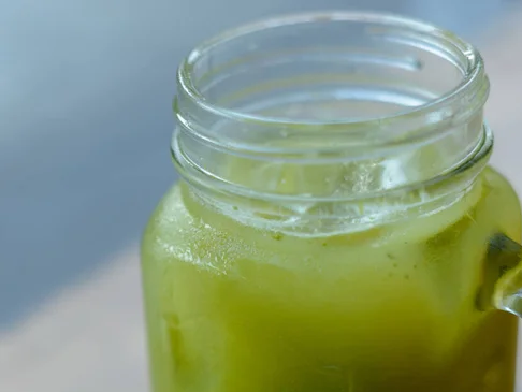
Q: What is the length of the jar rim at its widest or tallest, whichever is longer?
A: 6.7 centimeters
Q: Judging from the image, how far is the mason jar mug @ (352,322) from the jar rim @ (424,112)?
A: 4.7 centimeters
